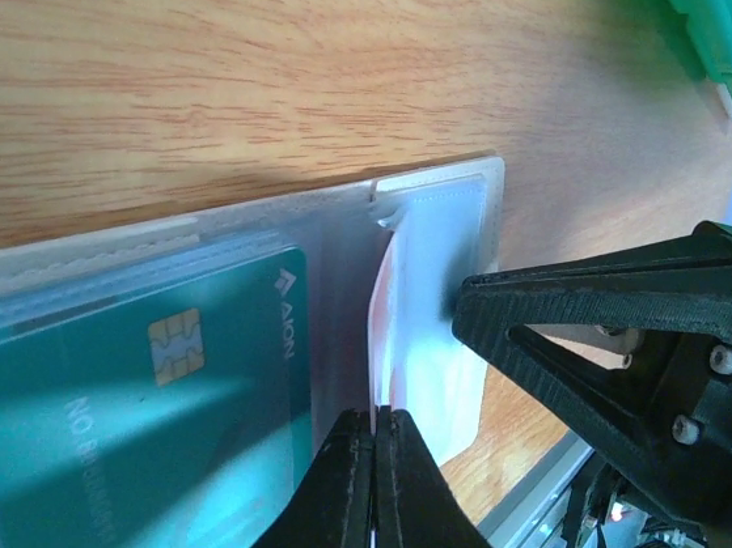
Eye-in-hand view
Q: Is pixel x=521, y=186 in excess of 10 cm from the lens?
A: Yes
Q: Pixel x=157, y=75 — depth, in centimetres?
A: The camera is 7.5 cm from pixel x=157, y=75.
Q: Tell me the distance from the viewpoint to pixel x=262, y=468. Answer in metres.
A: Pixel x=262, y=468 sits about 0.108 m away.
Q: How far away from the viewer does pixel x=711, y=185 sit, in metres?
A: The camera is 0.439 m from pixel x=711, y=185.
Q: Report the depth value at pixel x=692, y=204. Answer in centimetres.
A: Depth: 39.4 cm.
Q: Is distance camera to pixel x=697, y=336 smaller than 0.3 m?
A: Yes
